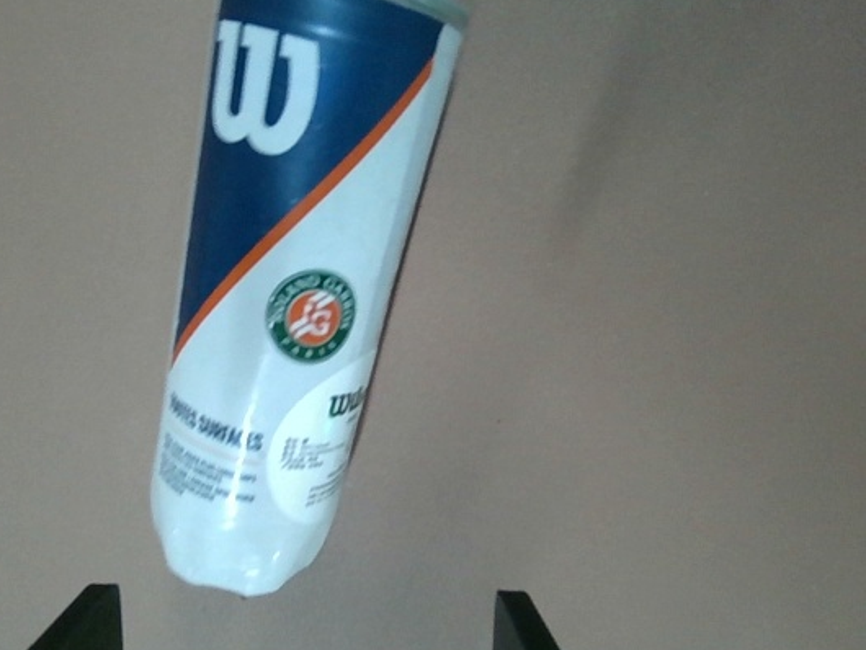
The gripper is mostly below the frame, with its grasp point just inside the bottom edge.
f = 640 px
[request] How far is the can at (x=330, y=79) beyond where the jaws currently end, along the gripper axis?
[reply] The can at (x=330, y=79): 1.6 centimeters.
[request] What left-right shift would put the TCP in line with the can at (x=330, y=79)?
[reply] My estimate is 0.6 centimeters to the right.
[request] how far up or down should you move the gripper, in its own frame, to line up on the can at (x=330, y=79)?
[reply] 14.3 centimeters up.
